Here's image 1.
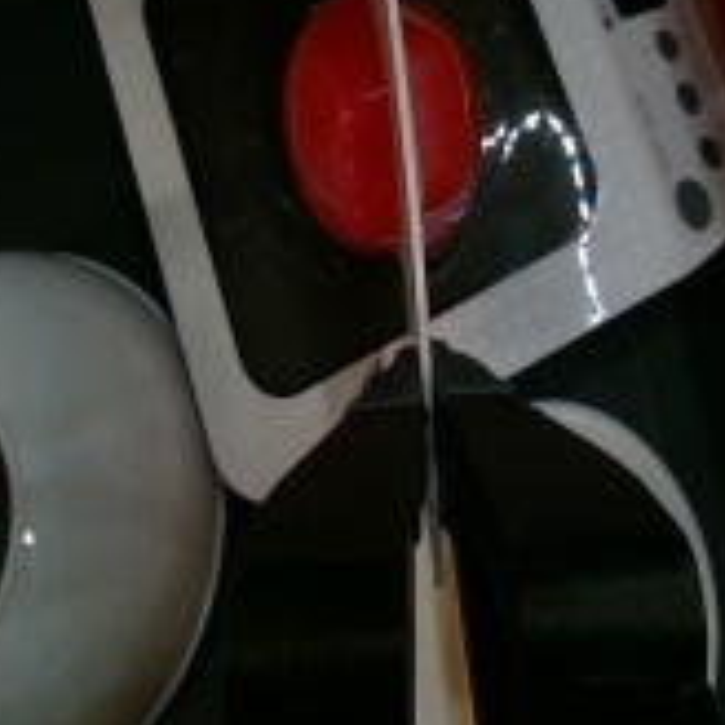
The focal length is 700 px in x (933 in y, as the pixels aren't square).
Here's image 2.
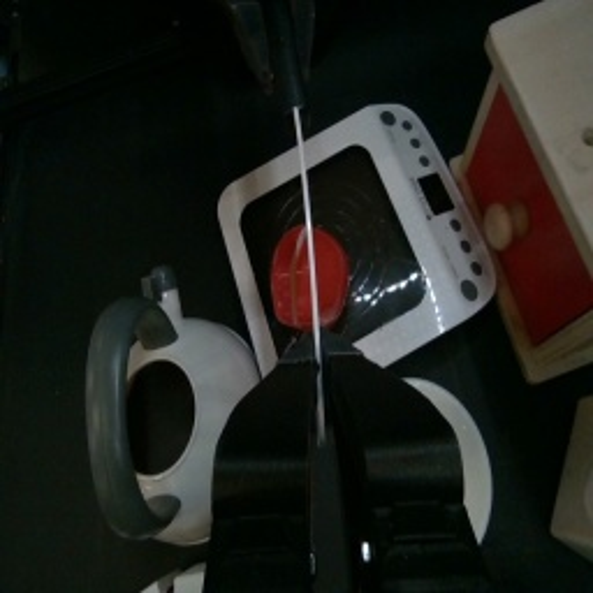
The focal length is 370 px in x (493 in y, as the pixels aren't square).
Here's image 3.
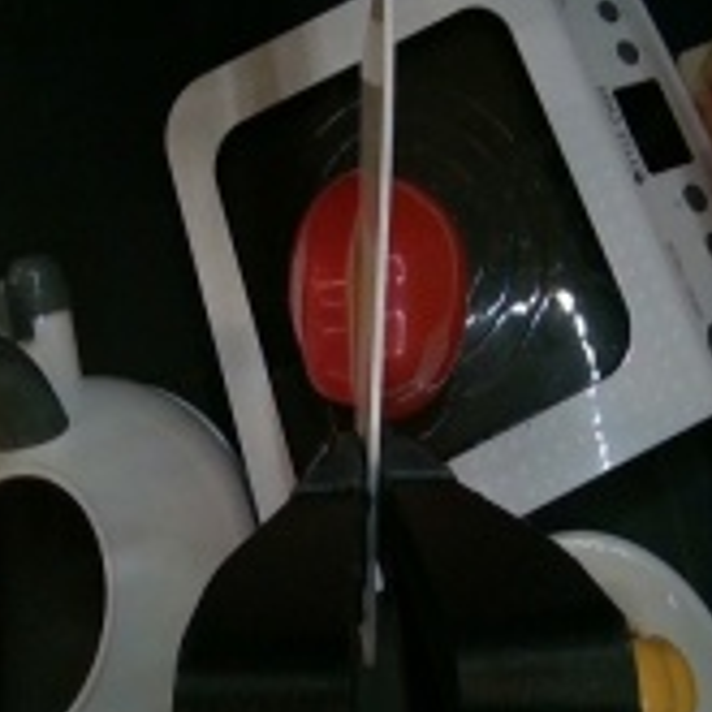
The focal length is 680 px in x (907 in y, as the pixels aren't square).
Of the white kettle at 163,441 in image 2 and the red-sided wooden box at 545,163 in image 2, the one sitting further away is the white kettle.
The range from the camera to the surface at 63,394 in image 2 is 35 cm.
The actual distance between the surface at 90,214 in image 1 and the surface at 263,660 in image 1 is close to 23 cm.
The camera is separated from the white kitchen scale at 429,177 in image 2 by 34 cm.
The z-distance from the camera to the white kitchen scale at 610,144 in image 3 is 28 cm.
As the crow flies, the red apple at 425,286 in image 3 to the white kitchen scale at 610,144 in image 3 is 10 cm.
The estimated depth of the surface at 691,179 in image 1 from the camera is 24 cm.
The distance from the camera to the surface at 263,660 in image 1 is 7 cm.
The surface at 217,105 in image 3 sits 30 cm from the camera.
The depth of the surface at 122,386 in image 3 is 25 cm.
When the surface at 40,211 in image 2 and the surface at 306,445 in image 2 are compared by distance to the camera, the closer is the surface at 306,445 in image 2.
